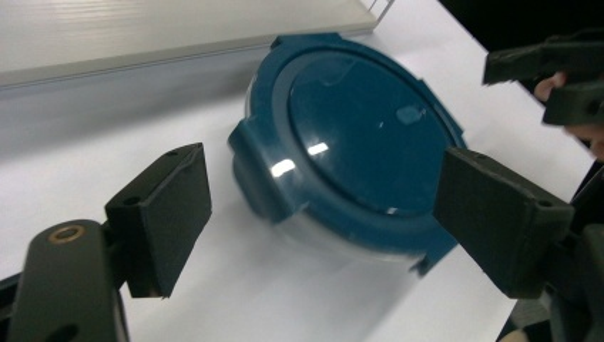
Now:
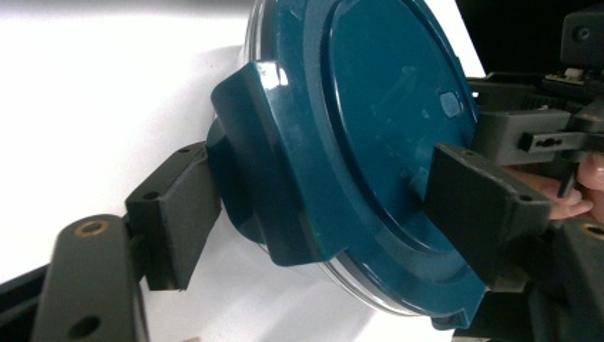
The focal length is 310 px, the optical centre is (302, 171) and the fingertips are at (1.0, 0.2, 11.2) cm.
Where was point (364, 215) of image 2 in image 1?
[332, 195]
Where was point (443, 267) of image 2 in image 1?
[412, 226]
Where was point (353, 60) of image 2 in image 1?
[311, 107]
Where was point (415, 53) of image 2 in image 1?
[367, 87]
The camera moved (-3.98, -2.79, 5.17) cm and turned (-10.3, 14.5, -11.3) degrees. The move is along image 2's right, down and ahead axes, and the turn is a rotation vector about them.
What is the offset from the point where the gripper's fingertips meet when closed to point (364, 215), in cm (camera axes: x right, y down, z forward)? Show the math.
In image 1: (332, 195)
Lens distortion: small
With the camera's turn undone = (332, 195) rotated by (10.3, -14.5, 11.3) degrees = (254, 137)
Disparity in x = 254 − 364 = -110 px
Pixels from centre = 254 − 302 = -48 px
Depth = (focal length × move right − pixels from centre × move ahead) ÷ disparity = (310 × (-3.98) − (-48) × 5.17) ÷ (-110) = (-1233.8 − (-248.16)) ÷ (-110) = -985.64 ÷ (-110) = 9.0 cm
Right of the camera = (x − centre x) × depth ÷ focal length = (364 − 302) × 9.0 ÷ 310 = 1.8 cm
Down from the camera = (y − centre y) × depth ÷ focal length = (215 − 171) × 9.0 ÷ 310 = 1.3 cm
Offset = (right, down, depth) − fingertips = (1.8, 1.3, 9.0) − (1.0, 0.2, 11.2) = (0.8, 1.1, -2.2) cm
Between the fingers? yes
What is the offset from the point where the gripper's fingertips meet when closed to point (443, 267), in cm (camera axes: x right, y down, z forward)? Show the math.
In image 1: (412, 226)
Lens distortion: small
With the camera's turn undone = (412, 226) rotated by (10.3, -14.5, 11.3) degrees = (322, 180)
Disparity in x = 322 − 443 = -121 px
Pixels from centre = 322 − 302 = 20 px
Depth = (focal length × move right − pixels from centre × move ahead) ÷ disparity = (310 × (-3.98) − 20 × 5.17) ÷ (-121) = (-1233.8 − 103.4) ÷ (-121) = -1337.2 ÷ (-121) = 11.1 cm
Right of the camera = (x − centre x) × depth ÷ focal length = (443 − 302) × 11.1 ÷ 310 = 5.0 cm
Down from the camera = (y − centre y) × depth ÷ focal length = (267 − 171) × 11.1 ÷ 310 = 3.4 cm
Offset = (right, down, depth) − fingertips = (5.0, 3.4, 11.1) − (1.0, 0.2, 11.2) = (4.0, 3.2, -0.1) cm
Between the fingers? no
